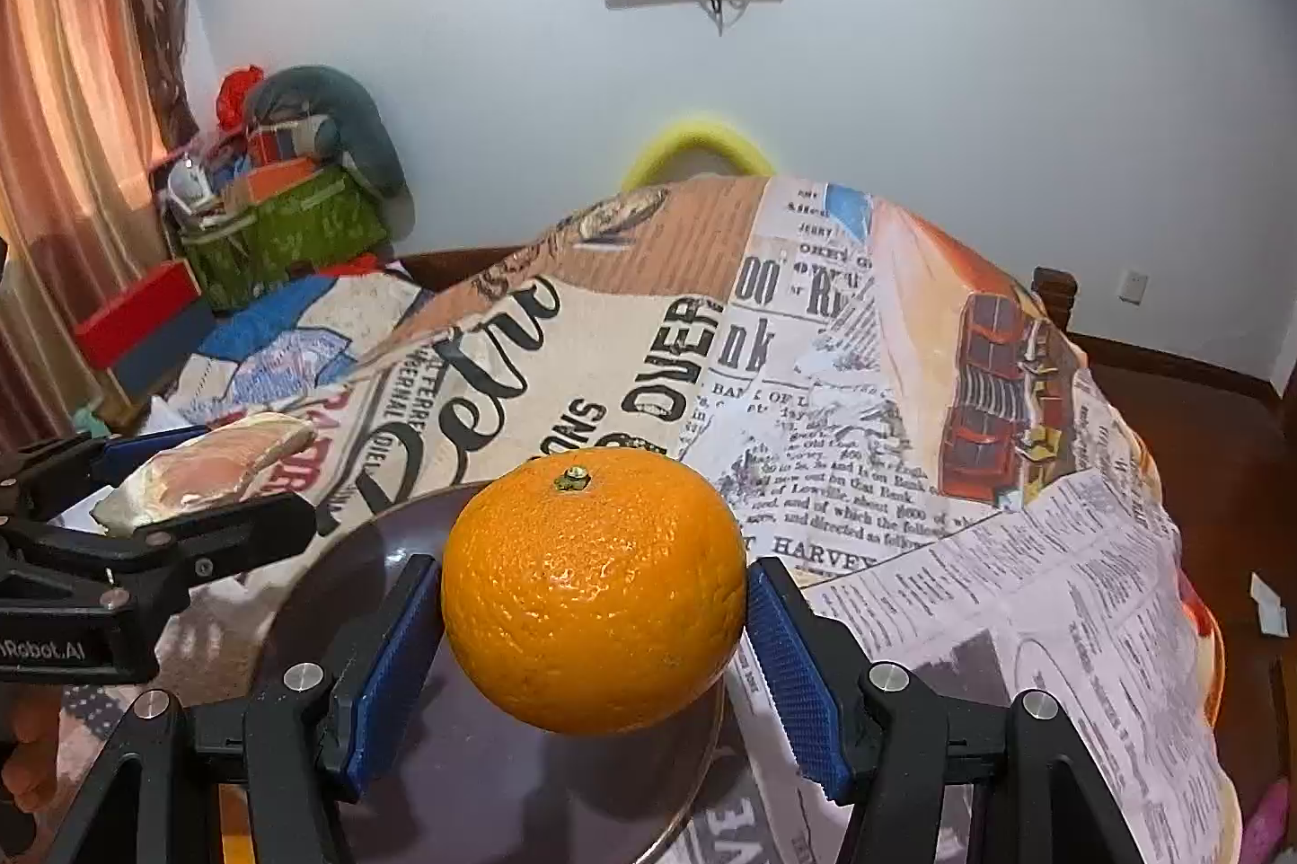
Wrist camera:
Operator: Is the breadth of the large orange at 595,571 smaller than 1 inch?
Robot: No
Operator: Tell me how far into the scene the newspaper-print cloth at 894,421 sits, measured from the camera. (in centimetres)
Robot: The newspaper-print cloth at 894,421 sits about 28.9 centimetres away.
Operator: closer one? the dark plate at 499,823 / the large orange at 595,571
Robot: The closer one is the large orange.
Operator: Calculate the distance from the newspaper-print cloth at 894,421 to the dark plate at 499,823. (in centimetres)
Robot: I get 28.4 centimetres.
